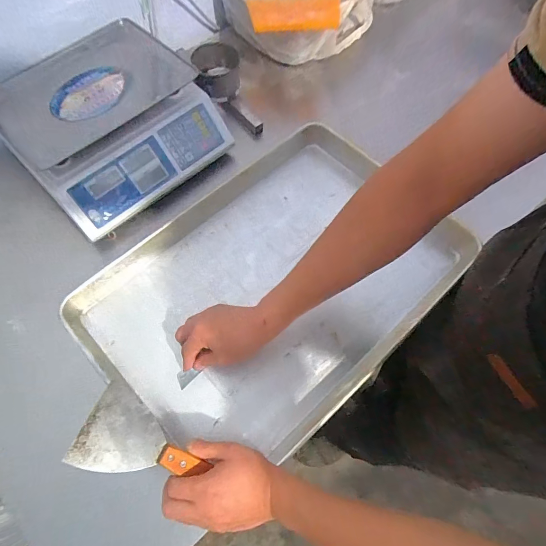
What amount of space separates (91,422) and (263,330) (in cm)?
23.7

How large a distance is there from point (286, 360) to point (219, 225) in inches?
11.01

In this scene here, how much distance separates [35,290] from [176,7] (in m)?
0.707

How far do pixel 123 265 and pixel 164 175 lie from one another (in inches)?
7.28

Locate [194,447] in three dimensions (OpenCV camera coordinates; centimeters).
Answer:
(-9.9, 21.9, 39.5)

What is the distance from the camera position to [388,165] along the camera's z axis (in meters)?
0.408

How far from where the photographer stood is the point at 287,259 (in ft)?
2.008

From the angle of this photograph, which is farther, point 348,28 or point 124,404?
point 348,28

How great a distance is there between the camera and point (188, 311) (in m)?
0.555

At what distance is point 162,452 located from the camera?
1.244ft

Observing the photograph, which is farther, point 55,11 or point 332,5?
point 332,5

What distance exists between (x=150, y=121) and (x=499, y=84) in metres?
0.503

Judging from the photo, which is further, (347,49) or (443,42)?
(443,42)

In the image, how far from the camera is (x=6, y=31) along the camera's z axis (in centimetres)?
64.5

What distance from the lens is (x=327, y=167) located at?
0.712 m

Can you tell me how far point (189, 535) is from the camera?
1.361 feet

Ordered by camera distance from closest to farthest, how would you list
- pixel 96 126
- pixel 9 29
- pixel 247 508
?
pixel 247 508, pixel 96 126, pixel 9 29

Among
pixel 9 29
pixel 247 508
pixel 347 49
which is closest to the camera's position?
pixel 247 508

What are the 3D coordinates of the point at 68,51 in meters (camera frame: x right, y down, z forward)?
(-0.386, -0.411, 0.654)

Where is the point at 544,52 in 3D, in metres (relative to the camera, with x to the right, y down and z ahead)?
(0.192, -0.154, 0.280)

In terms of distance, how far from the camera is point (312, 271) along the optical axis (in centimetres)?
44.0

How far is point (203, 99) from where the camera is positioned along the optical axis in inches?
26.45

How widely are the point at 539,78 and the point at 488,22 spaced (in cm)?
95.6
